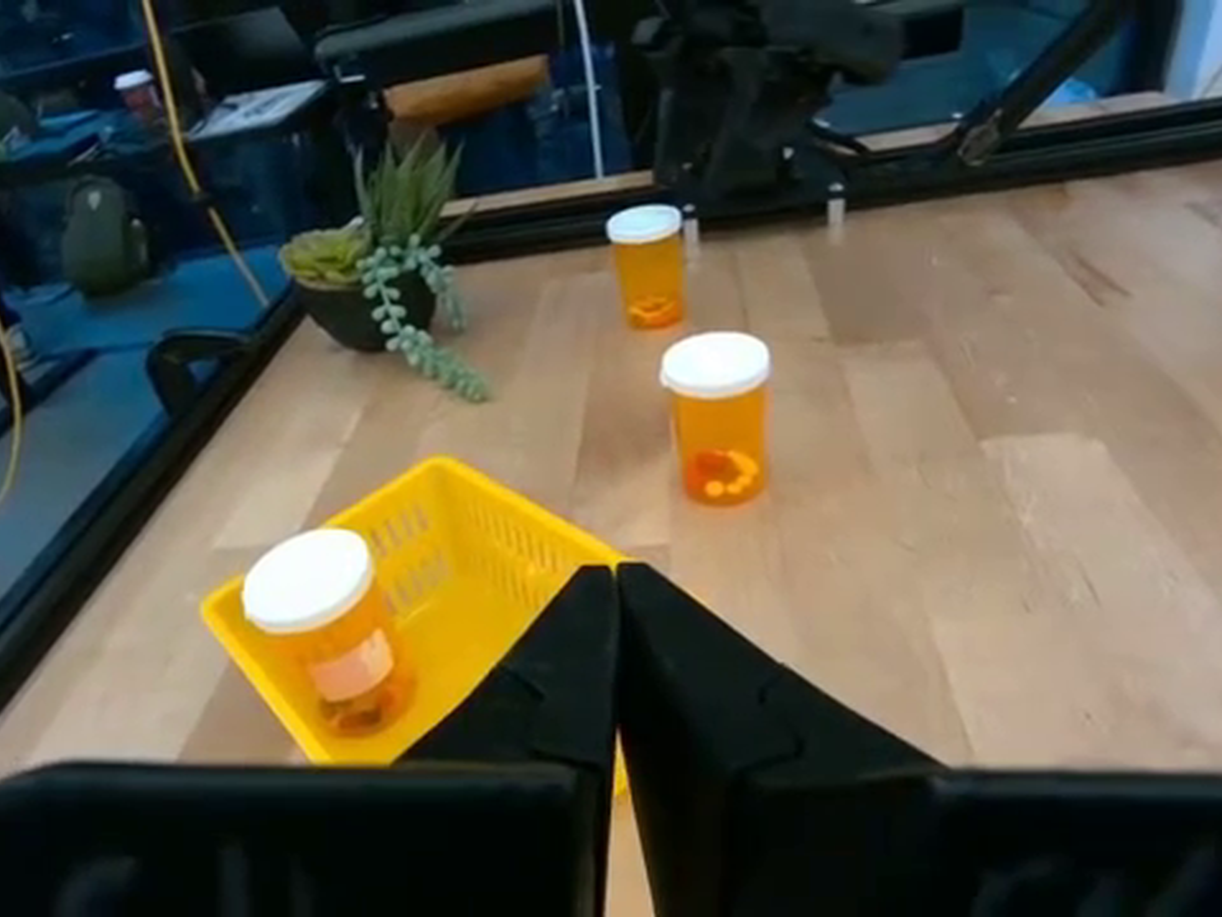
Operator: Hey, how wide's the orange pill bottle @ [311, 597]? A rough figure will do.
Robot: 4 centimetres.
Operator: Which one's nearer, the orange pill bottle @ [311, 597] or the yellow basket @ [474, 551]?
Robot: The orange pill bottle.
